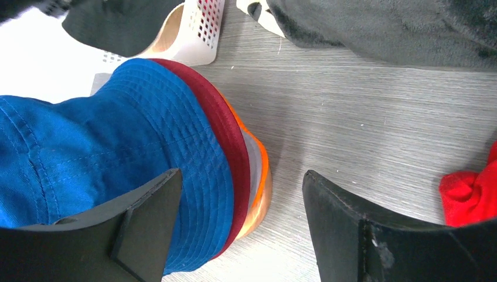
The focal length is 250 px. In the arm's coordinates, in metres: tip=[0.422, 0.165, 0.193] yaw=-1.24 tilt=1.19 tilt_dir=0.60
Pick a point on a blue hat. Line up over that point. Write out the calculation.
Blue hat: at (89, 135)
Where the gripper would land: (326, 190)
Gap right in the image: about -0.086 m
Gap up in the image: about 0.025 m
Image right, in the arm's axes = (cos(yaw), sin(yaw)) = (cos(-1.24), sin(-1.24)) = (0.325, -0.946)
Image up, in the arm's axes = (-sin(yaw), cos(yaw)) = (0.946, 0.325)
Move = gap right * image right + gap up * image up = -0.086 * (0.325, -0.946) + 0.025 * (0.946, 0.325) = (-0.004, 0.089) m
Target = tip + move = (0.422, 0.165) + (-0.004, 0.089) = (0.418, 0.254) m
Distance to move = sqrt((-0.004)^2 + 0.089^2) = 0.089 m
Already lined up (within 0.02 m)? 0.089 >= 0.02, so no
